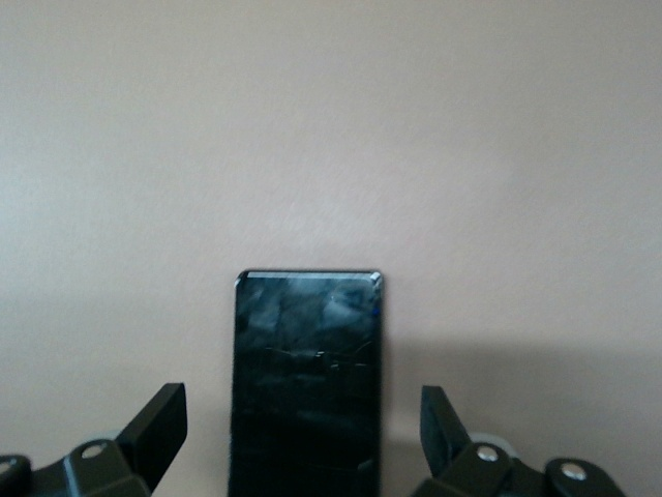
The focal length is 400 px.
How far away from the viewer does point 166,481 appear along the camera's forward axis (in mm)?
207

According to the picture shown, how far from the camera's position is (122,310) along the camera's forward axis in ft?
0.72

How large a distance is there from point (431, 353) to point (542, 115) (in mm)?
128

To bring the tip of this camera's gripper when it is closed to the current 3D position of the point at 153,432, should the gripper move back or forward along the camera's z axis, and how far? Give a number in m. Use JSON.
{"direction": "back", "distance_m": 0.042}

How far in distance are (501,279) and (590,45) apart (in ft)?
0.40

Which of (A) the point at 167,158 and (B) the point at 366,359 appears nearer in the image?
(B) the point at 366,359

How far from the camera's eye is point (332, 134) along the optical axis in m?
0.21

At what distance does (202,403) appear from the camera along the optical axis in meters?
0.21

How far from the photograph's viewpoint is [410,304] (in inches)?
7.71

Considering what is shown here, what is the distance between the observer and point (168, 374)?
0.21 m

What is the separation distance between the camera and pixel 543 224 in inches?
7.47

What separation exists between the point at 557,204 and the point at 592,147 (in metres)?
0.03

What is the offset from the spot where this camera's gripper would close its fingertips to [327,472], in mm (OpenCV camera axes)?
(8, 46, 25)

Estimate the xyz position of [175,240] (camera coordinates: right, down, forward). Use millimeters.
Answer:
(-86, -5, 217)

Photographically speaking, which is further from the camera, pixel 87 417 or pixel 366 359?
pixel 87 417

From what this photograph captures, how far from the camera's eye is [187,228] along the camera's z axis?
8.53 inches

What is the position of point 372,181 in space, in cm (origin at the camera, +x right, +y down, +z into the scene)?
(2.0, -3.5, 20.4)

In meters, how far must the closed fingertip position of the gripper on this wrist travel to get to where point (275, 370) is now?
0.04

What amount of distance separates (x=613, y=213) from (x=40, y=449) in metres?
0.32

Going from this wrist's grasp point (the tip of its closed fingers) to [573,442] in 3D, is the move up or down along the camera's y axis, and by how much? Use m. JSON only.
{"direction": "down", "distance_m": 0.028}

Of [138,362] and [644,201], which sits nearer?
[644,201]

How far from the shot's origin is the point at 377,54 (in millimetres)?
209

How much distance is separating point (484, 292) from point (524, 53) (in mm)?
121

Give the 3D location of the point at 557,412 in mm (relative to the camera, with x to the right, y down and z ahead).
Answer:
(102, 75, 182)

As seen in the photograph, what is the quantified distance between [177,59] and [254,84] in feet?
0.16
